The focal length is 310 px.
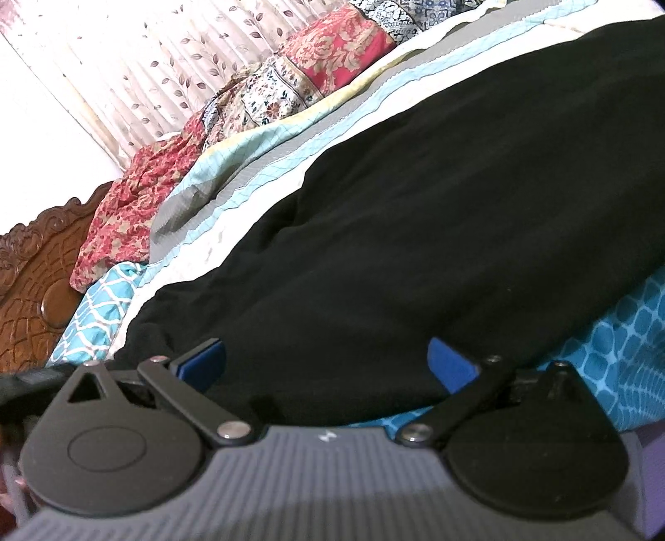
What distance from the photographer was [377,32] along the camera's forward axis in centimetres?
56.8

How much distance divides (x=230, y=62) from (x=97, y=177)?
895 millimetres

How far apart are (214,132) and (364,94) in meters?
0.592

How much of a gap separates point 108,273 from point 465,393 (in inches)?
44.48

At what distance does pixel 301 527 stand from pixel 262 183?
0.580 m

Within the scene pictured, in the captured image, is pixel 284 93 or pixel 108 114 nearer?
pixel 284 93

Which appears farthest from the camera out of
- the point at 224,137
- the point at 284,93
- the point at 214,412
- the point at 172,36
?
the point at 172,36

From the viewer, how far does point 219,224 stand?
1.953 ft

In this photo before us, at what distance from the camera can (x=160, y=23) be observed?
954 mm

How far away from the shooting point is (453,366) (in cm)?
9.6

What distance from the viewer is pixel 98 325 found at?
2.364 ft

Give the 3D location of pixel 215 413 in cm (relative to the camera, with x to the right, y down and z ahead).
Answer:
(-2.5, 3.3, 6.1)

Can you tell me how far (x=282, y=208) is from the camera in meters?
0.310

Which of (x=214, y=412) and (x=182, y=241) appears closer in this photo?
(x=214, y=412)

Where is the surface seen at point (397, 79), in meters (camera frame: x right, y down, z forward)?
(0.117, -0.302, 0.429)

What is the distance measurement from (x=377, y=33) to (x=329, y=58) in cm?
13.3

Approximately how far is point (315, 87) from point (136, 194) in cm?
85.6

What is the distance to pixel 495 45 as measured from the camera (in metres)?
0.305

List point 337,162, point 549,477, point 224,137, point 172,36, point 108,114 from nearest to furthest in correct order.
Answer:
point 549,477, point 337,162, point 224,137, point 172,36, point 108,114

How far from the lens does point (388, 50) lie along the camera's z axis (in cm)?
58.7

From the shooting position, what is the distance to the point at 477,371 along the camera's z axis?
0.082 meters

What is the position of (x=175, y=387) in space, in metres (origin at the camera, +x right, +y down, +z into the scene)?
(-0.040, 0.032, 0.071)

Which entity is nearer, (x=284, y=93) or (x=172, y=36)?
(x=284, y=93)
